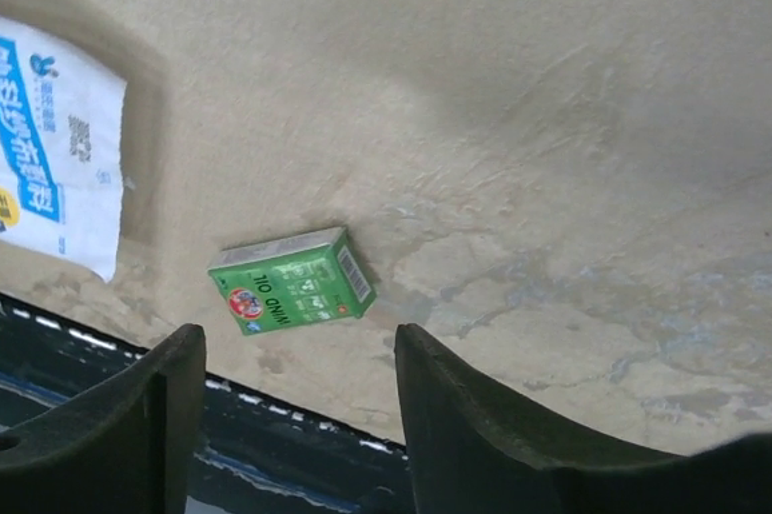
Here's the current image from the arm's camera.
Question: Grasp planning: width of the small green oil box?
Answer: 1.4in

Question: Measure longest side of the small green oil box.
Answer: 2.2in

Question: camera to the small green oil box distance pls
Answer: 8.7in

